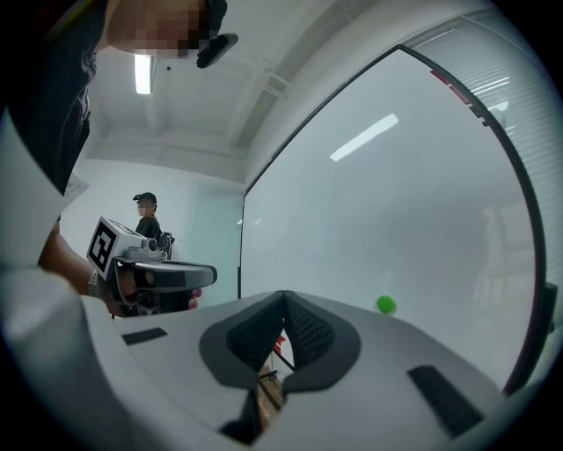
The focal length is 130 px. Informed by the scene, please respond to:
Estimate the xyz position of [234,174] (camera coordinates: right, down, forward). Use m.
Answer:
(-0.930, -0.951, 2.366)

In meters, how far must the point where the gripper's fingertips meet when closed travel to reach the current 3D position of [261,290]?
0.576

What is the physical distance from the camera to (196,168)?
1.994 meters

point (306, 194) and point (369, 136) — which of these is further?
point (306, 194)

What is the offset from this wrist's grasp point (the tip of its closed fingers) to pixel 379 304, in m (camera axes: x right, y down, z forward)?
(0.181, 0.091, 0.081)

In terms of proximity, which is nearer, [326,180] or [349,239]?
[349,239]

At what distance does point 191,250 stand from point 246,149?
7.435ft

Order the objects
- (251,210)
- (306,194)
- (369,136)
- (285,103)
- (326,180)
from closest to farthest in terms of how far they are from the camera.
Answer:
(369,136), (326,180), (306,194), (251,210), (285,103)

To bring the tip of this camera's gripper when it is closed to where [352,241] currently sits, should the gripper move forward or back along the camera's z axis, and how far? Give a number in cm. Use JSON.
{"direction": "forward", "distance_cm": 15.2}

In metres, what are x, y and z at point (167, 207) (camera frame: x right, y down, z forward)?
(-1.668, -0.248, 1.554)

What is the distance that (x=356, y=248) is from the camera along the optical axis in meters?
0.248

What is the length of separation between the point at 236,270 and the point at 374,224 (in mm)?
2058

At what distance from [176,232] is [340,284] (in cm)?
207.9

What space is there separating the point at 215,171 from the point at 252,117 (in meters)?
1.159

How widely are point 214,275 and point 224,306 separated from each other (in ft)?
0.353

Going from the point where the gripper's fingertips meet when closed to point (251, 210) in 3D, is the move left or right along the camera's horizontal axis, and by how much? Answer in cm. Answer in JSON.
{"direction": "left", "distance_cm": 20.3}

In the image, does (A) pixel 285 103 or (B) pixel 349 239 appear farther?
(A) pixel 285 103

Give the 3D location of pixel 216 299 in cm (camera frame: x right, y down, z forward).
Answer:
(-97.1, 109.1, 168.0)

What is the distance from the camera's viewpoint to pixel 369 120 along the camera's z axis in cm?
22.7

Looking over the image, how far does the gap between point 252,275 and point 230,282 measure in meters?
1.410

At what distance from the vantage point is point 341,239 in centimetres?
28.1

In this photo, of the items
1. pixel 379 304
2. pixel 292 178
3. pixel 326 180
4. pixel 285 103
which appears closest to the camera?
pixel 379 304

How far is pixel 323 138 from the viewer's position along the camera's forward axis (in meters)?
0.352

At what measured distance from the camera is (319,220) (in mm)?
344

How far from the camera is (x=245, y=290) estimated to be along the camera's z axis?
810 mm

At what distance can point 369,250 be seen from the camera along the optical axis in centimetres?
22.3

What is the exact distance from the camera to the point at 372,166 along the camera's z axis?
0.228m
